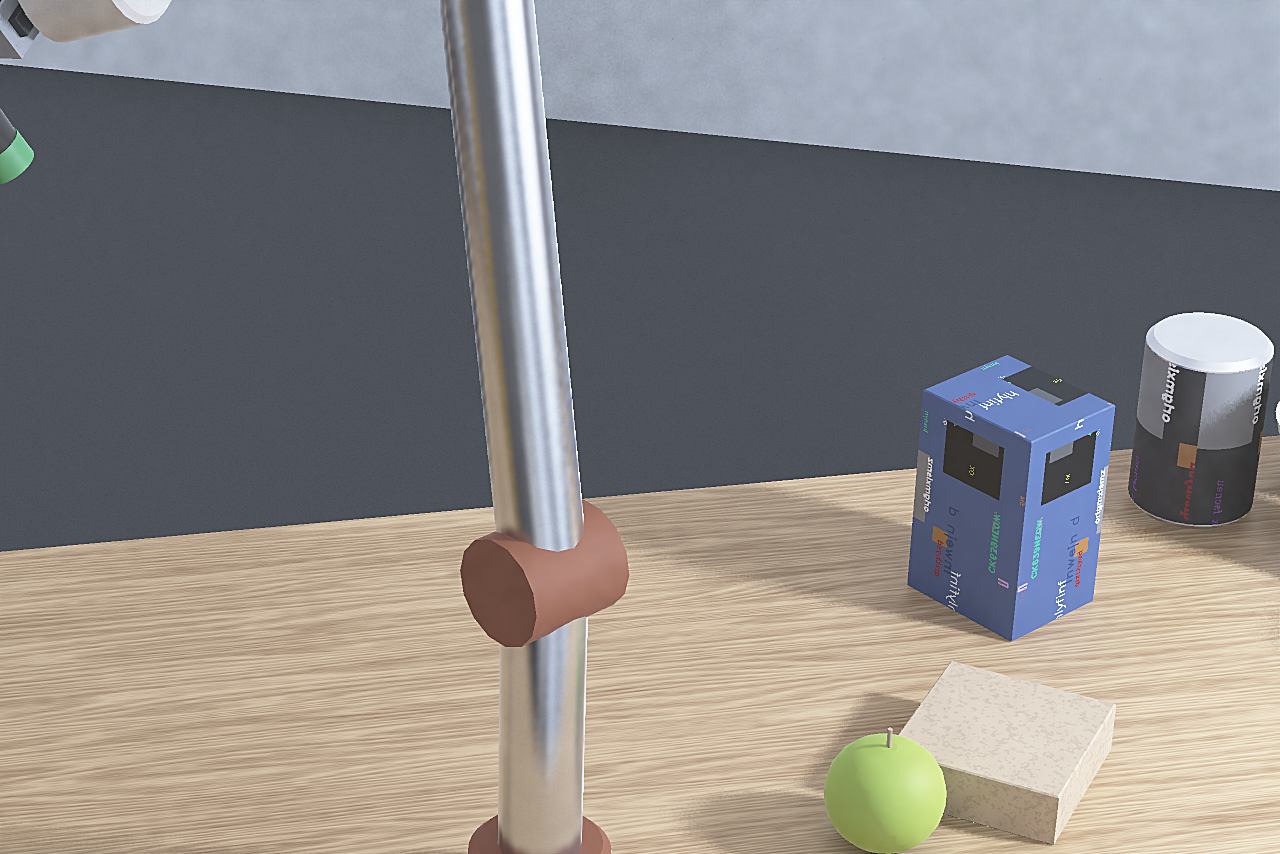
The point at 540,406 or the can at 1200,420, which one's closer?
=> In the depth comparison of the can at 1200,420 and the point at 540,406, the closer one is the point at 540,406.
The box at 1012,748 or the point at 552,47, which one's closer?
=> In the depth comparison of the point at 552,47 and the box at 1012,748, the closer one is the box at 1012,748.
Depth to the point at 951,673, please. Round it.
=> The camera is separated from the point at 951,673 by 1.6 m.
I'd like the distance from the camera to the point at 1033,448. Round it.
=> Seen from the camera, the point at 1033,448 lies at a depth of 1.6 m.
